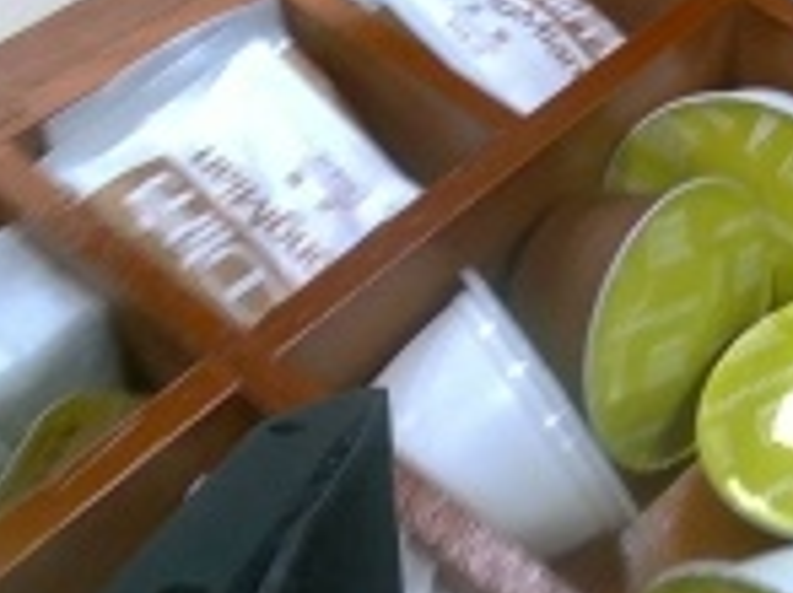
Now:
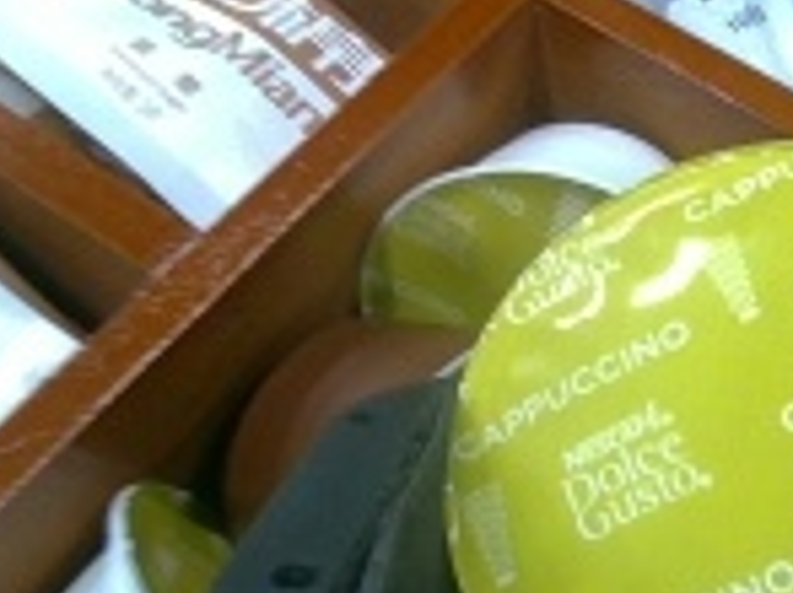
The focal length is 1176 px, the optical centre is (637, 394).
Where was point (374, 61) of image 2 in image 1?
[617, 39]
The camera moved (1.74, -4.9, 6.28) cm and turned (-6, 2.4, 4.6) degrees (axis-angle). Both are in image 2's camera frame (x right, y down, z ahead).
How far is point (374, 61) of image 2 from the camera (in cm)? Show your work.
In image 1: (617, 39)
Lens distortion: small
Without the rotation = (617, 39) rotated by (6, -2.4, -4.6) degrees = (531, -96)
Shift in x = 531 − 374 = 157 px
Pixels from centre = 531 − 637 = -106 px
Depth = (focal length × move right − pixels from centre × move ahead) ÷ shift = (1176 × 1.74 − (-106) × 6.28) ÷ 157 = (2046.24 − (-665.68)) ÷ 157 = 2711.92 ÷ 157 = 17.3 cm
